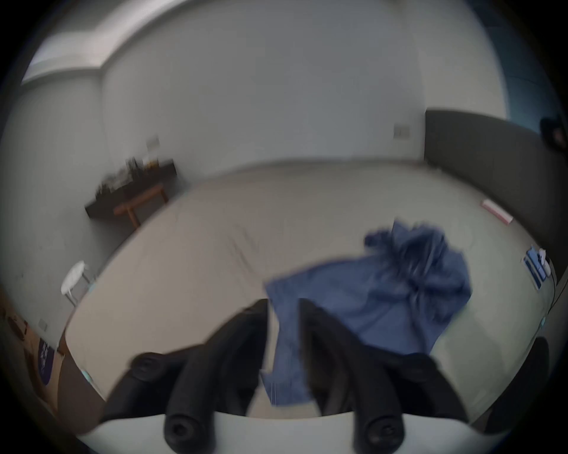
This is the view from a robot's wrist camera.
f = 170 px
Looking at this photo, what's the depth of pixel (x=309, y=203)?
62.9 cm
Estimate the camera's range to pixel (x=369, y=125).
105.0 cm
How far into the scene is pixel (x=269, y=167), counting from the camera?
118.6 cm
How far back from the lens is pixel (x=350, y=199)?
61.4 cm
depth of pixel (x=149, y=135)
108.7 cm
